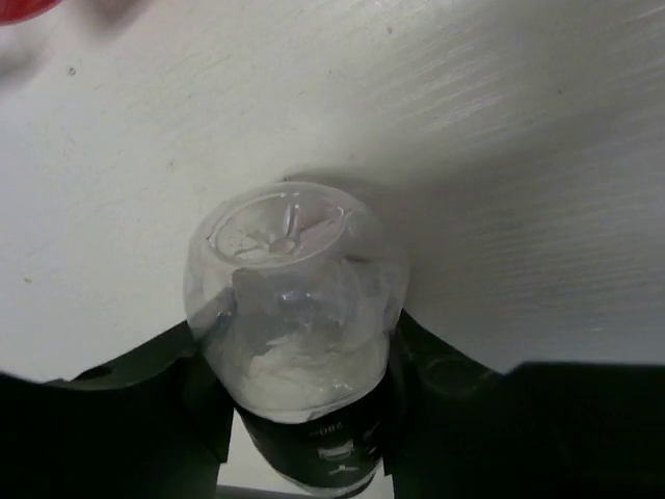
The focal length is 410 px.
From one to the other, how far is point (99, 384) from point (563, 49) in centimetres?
11.7

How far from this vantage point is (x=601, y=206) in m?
0.110

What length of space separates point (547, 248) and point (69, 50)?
17.2 cm

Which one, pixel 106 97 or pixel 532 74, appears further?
pixel 106 97

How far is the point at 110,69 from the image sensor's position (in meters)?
0.139

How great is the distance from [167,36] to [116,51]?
0.022 metres

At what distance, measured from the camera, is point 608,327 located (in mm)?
129

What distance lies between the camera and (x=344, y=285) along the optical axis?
0.101 meters

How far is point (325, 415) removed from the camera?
93 millimetres

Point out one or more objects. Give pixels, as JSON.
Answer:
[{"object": "clear bottle", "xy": [296, 312]}]

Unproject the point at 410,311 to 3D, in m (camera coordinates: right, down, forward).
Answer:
(0.032, 0.022, 0.153)

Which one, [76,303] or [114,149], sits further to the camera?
[76,303]

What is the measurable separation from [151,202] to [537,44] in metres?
0.145

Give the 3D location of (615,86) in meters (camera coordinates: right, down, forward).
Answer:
(0.068, -0.039, 0.094)

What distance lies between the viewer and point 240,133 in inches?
5.34

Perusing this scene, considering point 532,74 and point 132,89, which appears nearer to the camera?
point 532,74

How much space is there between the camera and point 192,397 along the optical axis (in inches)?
3.35

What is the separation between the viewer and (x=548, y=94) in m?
0.100
